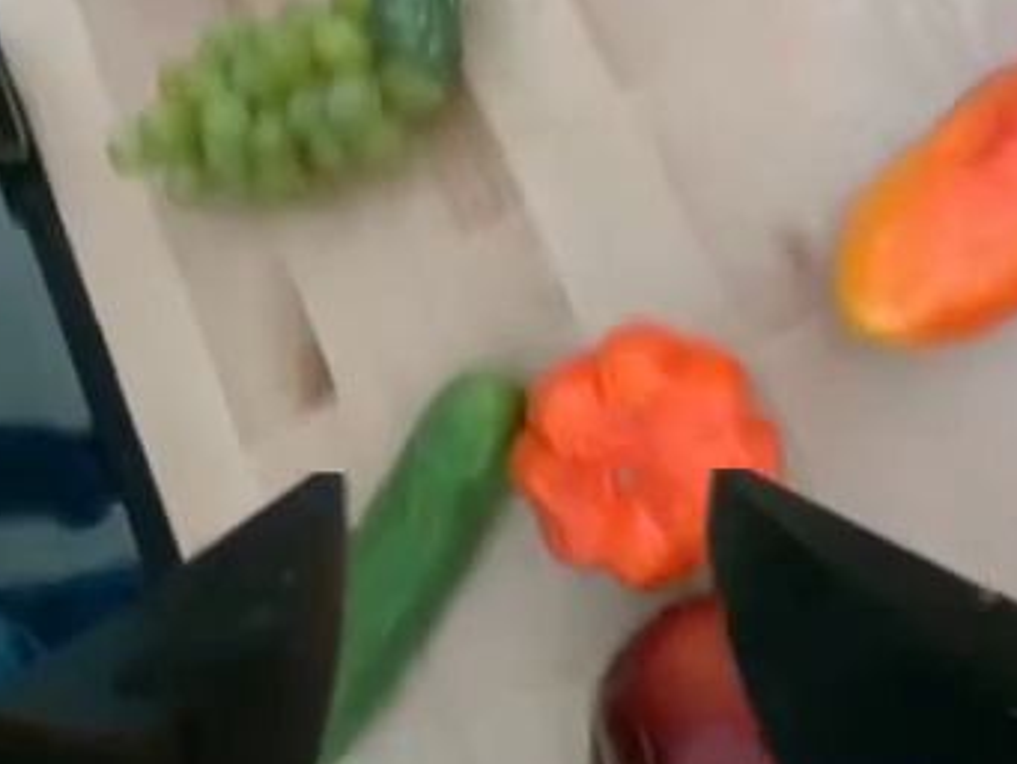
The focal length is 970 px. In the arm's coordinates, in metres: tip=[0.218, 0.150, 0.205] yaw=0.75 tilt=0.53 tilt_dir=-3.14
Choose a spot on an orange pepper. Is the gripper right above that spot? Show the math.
Orange pepper: at (645, 416)
Where the gripper would land: (715, 407)
Gap right in the image: about -0.018 m
Gap up in the image: about -0.003 m
Image right, in the arm's axes = (cos(yaw), sin(yaw)) = (cos(0.75), sin(0.75)) = (0.732, 0.682)
Image up, in the arm's axes = (-sin(yaw), cos(yaw)) = (-0.682, 0.732)
Move = gap right * image right + gap up * image up = -0.018 * (0.732, 0.682) + (-0.003) * (-0.682, 0.732) = (-0.011, -0.014) m
New position = tip + move = (0.218, 0.150) + (-0.011, -0.014) = (0.207, 0.136) m
Distance to move = sqrt((-0.011)^2 + (-0.014)^2) = 0.018 m
Lined up (within 0.02 m)? 0.018 < 0.02, so yes
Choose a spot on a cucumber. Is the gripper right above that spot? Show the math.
Cucumber: at (433, 511)
Where the gripper would land: (715, 407)
Gap right in the image: about -0.089 m
Gap up in the image: about -0.037 m
Image right, in the arm's axes = (cos(yaw), sin(yaw)) = (cos(0.75), sin(0.75)) = (0.732, 0.682)
Image up, in the arm's axes = (-sin(yaw), cos(yaw)) = (-0.682, 0.732)
Move = gap right * image right + gap up * image up = -0.089 * (0.732, 0.682) + (-0.037) * (-0.682, 0.732) = (-0.040, -0.088) m
New position = tip + move = (0.218, 0.150) + (-0.040, -0.088) = (0.178, 0.062) m
Distance to move = sqrt((-0.040)^2 + (-0.088)^2) = 0.097 m
Lined up (within 0.02 m)? 0.097 >= 0.02, so no
